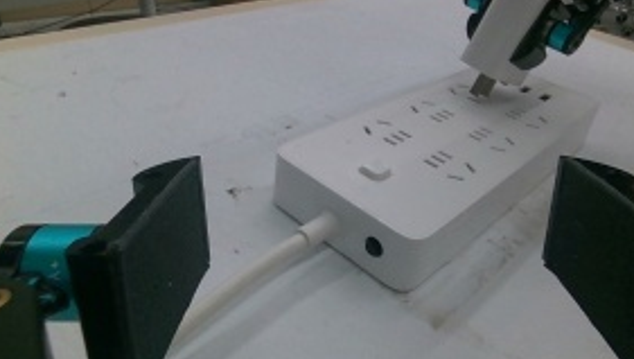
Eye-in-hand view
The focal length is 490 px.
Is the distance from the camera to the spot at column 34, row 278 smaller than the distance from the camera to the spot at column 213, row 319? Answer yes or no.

Yes.

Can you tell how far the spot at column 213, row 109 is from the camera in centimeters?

I'd estimate 32.4 centimeters.

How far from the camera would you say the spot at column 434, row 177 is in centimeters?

Around 22.5 centimeters.

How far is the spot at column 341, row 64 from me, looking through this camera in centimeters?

Its depth is about 40.7 centimeters.

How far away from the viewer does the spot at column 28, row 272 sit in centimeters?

Its depth is about 7.7 centimeters.

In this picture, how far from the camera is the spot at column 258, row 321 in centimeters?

Approximately 18.7 centimeters.

